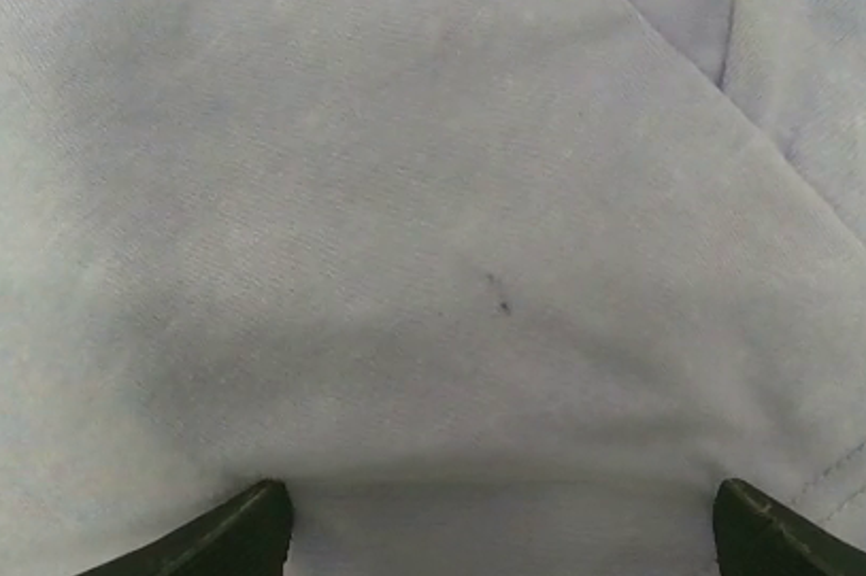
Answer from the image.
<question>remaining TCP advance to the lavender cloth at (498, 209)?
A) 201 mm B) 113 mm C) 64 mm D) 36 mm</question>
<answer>D)</answer>
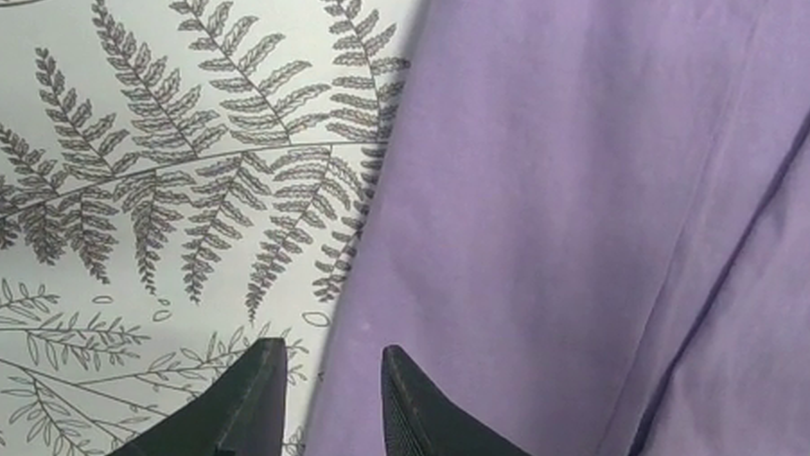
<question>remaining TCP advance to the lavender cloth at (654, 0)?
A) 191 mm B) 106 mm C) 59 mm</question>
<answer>B)</answer>
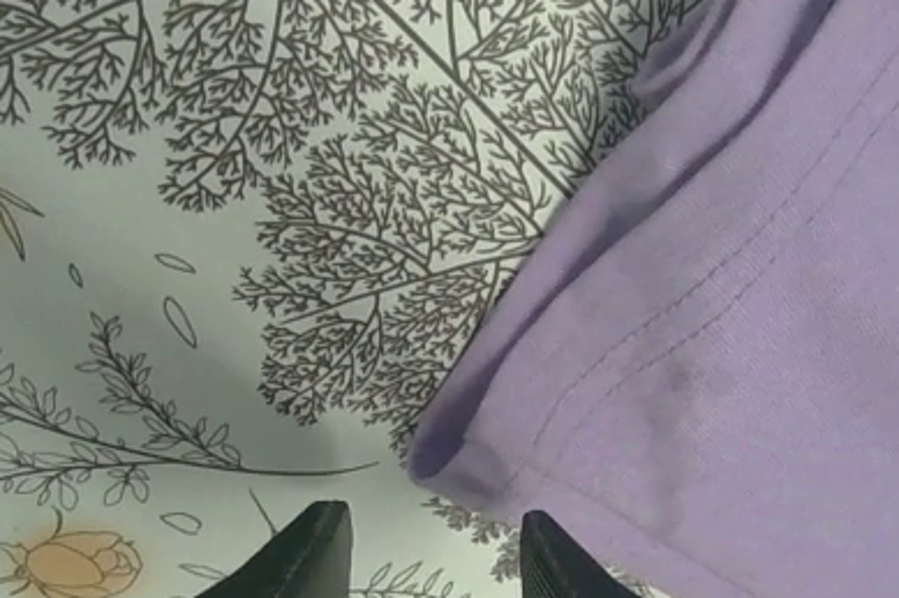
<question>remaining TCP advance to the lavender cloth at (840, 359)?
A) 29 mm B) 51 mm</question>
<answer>A)</answer>
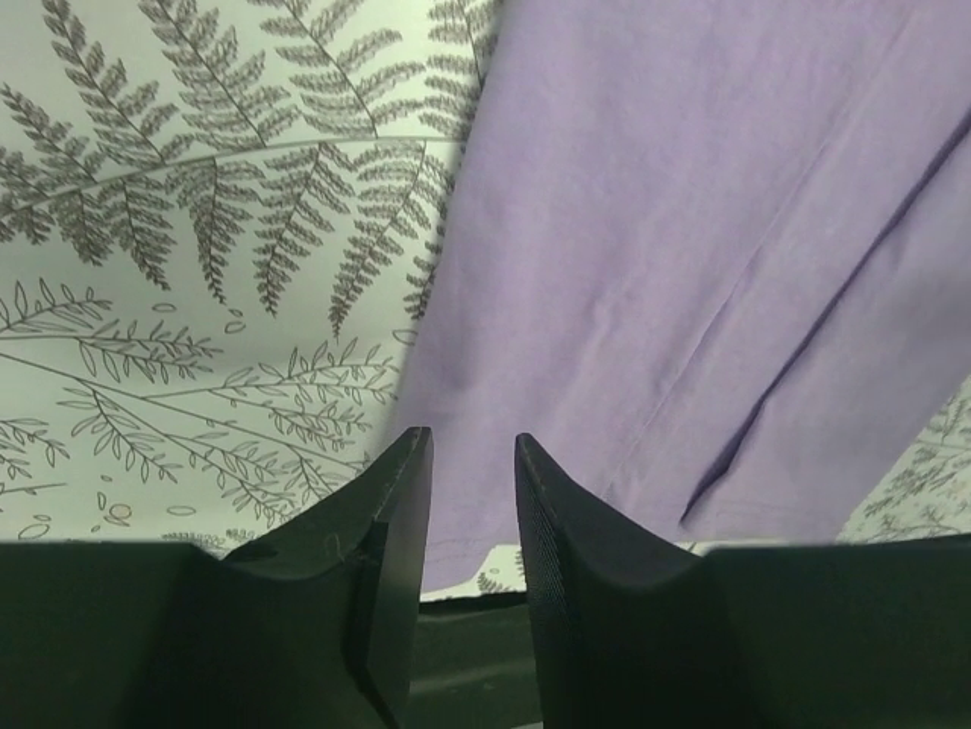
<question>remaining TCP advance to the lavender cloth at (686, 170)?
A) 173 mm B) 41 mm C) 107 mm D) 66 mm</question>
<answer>D)</answer>
